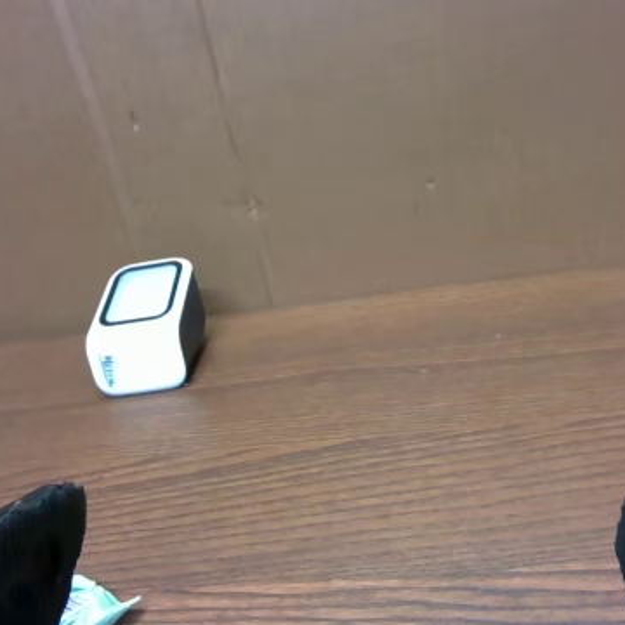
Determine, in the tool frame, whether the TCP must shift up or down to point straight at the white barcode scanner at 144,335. down
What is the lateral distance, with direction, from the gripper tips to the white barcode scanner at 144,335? left 0.187 m
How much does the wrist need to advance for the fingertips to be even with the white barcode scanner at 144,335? 0.377 m
